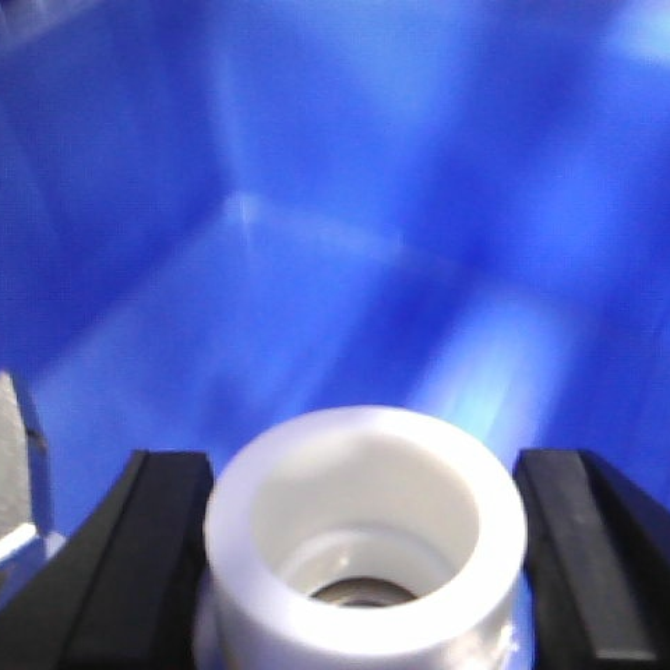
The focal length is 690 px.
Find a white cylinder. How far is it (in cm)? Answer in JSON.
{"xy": [351, 505], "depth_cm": 11.1}
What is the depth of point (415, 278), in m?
0.414
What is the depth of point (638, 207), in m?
0.344
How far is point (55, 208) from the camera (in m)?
0.330
